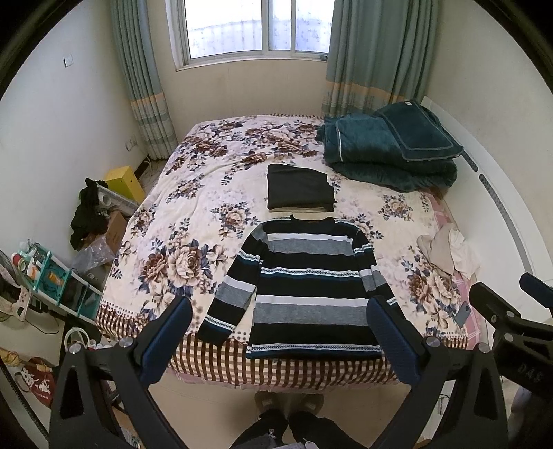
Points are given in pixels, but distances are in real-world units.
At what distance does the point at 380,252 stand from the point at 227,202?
753mm

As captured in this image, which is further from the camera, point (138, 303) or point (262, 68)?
point (262, 68)

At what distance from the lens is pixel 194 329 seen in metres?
0.626

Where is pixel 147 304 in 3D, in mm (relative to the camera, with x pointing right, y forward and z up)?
(-508, 666, -273)

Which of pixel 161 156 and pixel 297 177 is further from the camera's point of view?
pixel 161 156

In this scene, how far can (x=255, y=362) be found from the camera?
0.581 metres

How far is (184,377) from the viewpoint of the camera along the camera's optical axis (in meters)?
0.607

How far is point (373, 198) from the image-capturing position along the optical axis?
40.14 inches

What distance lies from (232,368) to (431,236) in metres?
1.087

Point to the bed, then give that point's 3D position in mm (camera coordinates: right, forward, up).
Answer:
(207, 193), at (-374, 1043, 216)

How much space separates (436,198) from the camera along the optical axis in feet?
3.362

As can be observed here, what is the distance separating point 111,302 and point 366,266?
3.644ft

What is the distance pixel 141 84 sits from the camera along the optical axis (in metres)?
1.384

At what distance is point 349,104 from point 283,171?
3.372 feet

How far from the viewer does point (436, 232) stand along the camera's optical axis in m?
0.888

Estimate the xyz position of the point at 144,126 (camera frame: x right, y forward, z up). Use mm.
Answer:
(-1533, 1817, 1235)

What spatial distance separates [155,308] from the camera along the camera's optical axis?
0.659 meters
